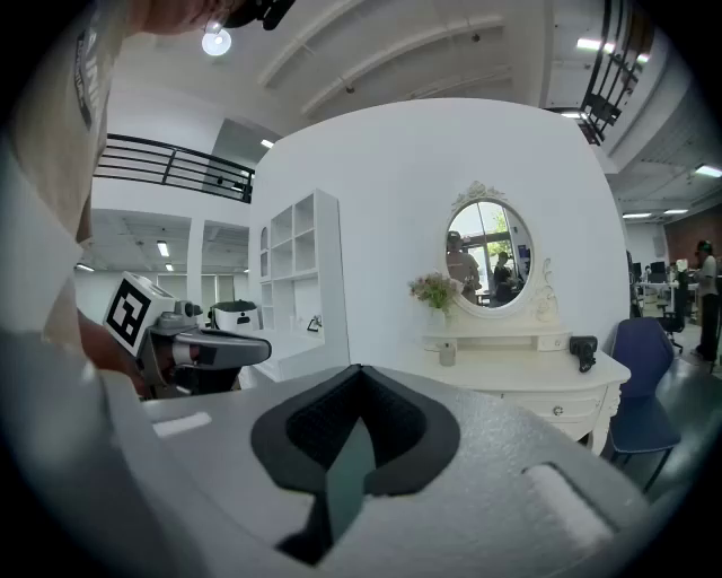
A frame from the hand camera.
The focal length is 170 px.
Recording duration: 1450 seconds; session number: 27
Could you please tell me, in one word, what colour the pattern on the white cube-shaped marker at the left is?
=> Black
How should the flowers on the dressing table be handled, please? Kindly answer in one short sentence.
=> Please hold them gently by their container and keep it upright so the blooms aren't crushed.
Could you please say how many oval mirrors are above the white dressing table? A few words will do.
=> Just one mirror.
In terms of distance to the camera, which is greater: the spot at pixel (396,192) or the spot @ (447,356)?
=> the spot at pixel (396,192)
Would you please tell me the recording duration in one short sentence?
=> The recording duration is 1450 seconds.
Estimate how far the spot @ (447,356) lies from the spot at pixel (396,192) in the physical scene.
=> 101.8 centimetres
